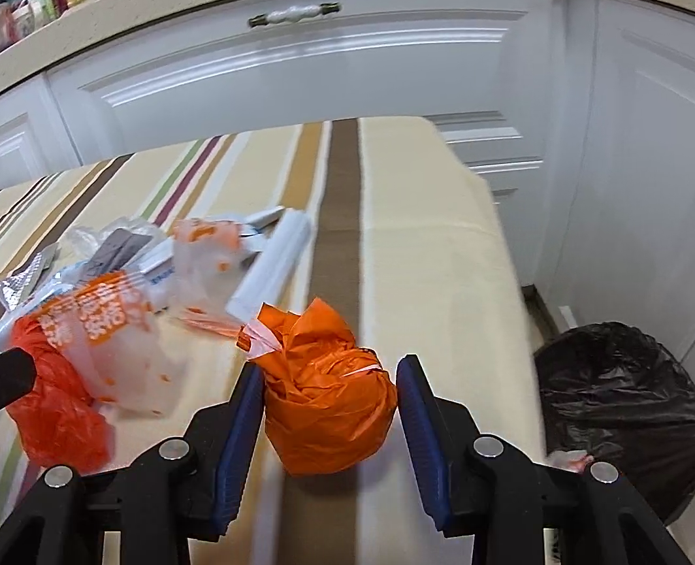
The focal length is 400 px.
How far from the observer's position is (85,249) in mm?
221

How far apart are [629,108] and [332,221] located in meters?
0.461

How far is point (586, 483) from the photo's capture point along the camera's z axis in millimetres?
65

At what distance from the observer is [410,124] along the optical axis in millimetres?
385

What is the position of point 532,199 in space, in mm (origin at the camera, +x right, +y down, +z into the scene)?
(348, -153, 688)

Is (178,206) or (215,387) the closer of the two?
(215,387)

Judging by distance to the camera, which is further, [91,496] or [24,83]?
[24,83]

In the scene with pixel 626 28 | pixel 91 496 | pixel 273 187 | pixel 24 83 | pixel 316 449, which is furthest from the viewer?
pixel 24 83

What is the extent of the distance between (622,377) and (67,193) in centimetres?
75.0

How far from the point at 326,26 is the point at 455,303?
446mm

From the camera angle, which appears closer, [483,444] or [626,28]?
[483,444]

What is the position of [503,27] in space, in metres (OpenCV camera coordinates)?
(0.234, -0.372, 0.470)

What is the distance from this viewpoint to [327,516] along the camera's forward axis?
0.129 metres

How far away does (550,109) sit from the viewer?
566mm

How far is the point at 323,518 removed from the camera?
5.05 inches

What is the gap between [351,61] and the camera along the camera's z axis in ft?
1.626

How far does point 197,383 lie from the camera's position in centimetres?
18.0

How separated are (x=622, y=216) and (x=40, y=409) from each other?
66.6cm

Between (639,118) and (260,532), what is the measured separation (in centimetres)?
58.3

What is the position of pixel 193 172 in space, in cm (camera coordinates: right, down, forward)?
(-15.1, -10.8, 36.3)

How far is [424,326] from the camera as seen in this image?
0.191 m

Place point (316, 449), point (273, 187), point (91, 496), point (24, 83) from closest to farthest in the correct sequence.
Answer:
point (91, 496) < point (316, 449) < point (273, 187) < point (24, 83)
